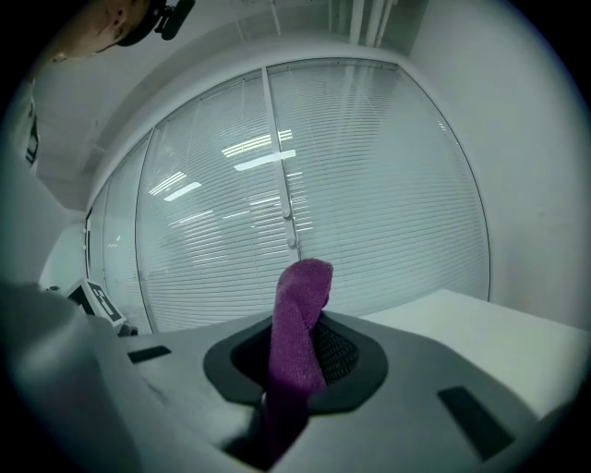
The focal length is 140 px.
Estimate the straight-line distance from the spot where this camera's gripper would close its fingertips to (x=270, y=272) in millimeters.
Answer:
464

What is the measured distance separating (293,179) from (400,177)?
476 mm

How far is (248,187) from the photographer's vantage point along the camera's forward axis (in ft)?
1.917

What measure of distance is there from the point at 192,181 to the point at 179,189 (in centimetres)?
10.8

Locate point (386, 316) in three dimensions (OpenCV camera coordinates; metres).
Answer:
(0.337, 0.294, 0.426)

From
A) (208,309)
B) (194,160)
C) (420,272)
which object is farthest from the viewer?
(194,160)

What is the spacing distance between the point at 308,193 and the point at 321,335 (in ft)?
1.751

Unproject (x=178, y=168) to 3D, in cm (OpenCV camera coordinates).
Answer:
(-72.9, -43.0, 66.0)

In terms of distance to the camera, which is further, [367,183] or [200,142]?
[200,142]

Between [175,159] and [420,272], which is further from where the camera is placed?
[175,159]

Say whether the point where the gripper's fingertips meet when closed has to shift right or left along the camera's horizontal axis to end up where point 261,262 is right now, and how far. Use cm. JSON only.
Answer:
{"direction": "left", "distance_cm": 13.4}

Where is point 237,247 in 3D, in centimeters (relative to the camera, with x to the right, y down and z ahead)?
(-25.2, 4.1, 57.5)

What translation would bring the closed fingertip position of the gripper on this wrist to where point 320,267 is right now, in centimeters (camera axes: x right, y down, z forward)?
(2.5, -3.2, -0.9)

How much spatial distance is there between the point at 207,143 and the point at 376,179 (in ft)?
3.017

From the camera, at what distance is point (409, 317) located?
1.204ft

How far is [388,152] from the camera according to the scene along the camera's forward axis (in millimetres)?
516

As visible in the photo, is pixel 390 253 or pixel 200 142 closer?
pixel 390 253

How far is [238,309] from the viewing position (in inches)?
22.03

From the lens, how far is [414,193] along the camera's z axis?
49.2 centimetres

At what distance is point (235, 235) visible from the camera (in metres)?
0.580

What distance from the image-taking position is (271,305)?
21.40 inches

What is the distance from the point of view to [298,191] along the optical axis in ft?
1.825

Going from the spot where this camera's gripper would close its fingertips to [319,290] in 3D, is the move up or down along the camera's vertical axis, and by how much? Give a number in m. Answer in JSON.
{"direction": "up", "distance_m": 0.018}

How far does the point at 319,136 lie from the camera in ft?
1.846

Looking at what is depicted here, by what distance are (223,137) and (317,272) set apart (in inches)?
35.33

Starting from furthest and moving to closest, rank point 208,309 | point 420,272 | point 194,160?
point 194,160 > point 208,309 > point 420,272

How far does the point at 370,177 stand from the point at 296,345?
2.093 feet
